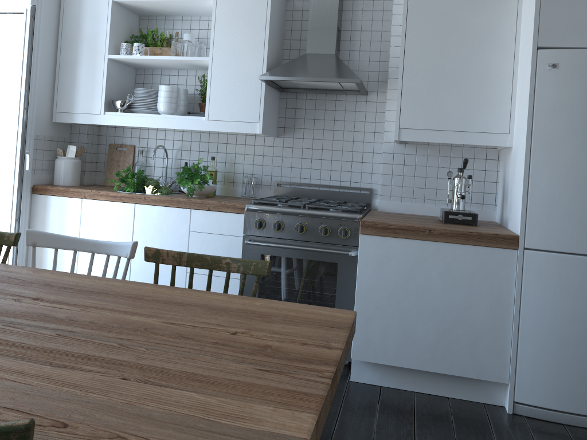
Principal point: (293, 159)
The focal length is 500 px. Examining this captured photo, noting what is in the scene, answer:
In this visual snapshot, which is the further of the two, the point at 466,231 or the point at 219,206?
the point at 219,206

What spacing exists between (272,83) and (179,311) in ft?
7.12

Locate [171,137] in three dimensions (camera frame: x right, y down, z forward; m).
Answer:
(-0.93, -0.17, 3.84)

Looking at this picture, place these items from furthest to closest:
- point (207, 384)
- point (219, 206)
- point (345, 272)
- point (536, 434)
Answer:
point (219, 206) > point (345, 272) > point (536, 434) > point (207, 384)

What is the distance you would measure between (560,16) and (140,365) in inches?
95.9

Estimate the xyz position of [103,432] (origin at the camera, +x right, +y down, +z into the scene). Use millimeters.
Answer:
(-298, 427, 791)

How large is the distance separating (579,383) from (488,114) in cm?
141

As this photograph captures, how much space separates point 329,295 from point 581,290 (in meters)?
1.27

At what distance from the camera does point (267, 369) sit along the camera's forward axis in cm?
108

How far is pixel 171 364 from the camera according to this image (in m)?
1.07

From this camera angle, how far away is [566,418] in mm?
2408

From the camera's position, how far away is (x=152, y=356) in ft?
3.63

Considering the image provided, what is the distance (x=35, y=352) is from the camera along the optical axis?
3.56ft

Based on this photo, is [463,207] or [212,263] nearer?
[212,263]

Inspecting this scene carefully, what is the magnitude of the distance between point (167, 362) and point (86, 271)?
2.60 metres

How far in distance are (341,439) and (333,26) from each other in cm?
242

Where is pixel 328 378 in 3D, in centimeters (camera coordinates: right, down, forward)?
(7, 46, 106)

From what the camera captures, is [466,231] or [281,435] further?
[466,231]

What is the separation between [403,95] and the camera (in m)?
2.94

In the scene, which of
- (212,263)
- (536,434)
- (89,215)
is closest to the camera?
(212,263)

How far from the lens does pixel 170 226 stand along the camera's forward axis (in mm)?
3276

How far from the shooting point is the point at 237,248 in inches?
125

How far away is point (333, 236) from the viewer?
288cm
